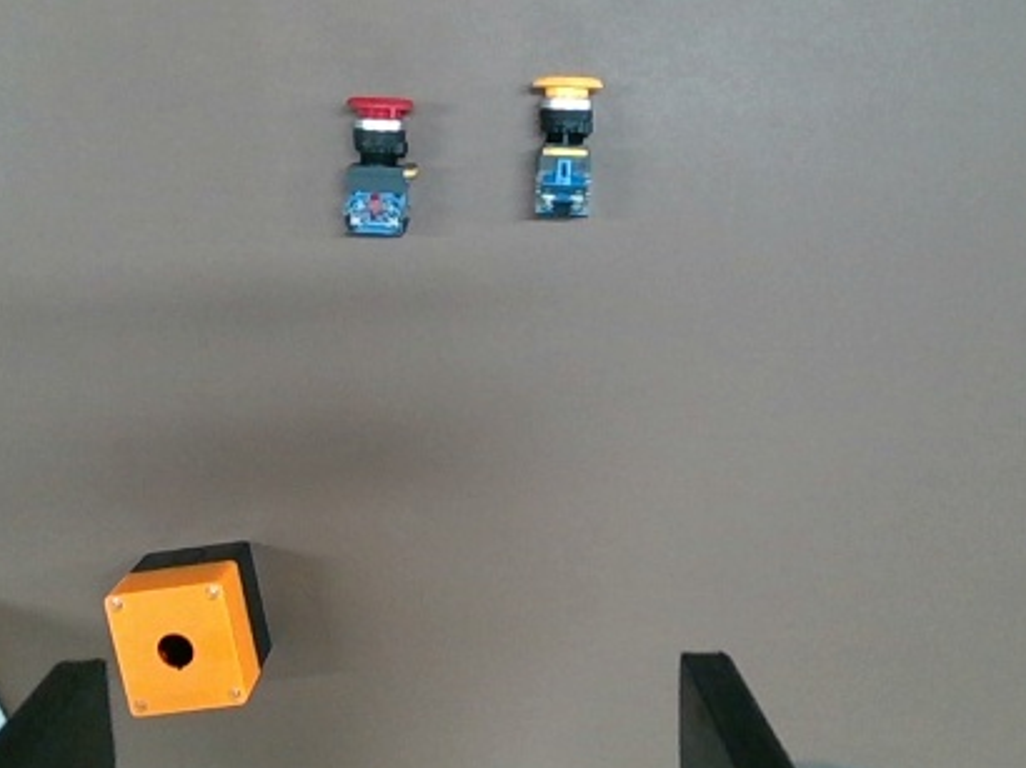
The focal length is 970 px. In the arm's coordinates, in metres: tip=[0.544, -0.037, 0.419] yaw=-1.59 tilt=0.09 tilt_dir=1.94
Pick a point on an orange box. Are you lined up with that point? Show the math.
Orange box: at (188, 629)
Where the gripper would land: (491, 315)
Gap right in the picture: about -0.174 m
Gap up in the picture: about -0.173 m
Picture right, in the arm's axes = (cos(yaw), sin(yaw)) = (cos(-1.59), sin(-1.59)) = (-0.019, -1.000)
Picture up, in the arm's axes = (-sin(yaw), cos(yaw)) = (1.000, -0.019)
Move = gap right * picture right + gap up * picture up = -0.174 * (-0.019, -1.000) + (-0.173) * (1.000, -0.019) = (-0.170, 0.177) m
Target = tip + move = (0.544, -0.037) + (-0.170, 0.177) = (0.374, 0.140) m
Distance to move = sqrt((-0.170)^2 + 0.177^2) = 0.245 m
Lined up (within 0.02 m)? 0.245 >= 0.02, so no
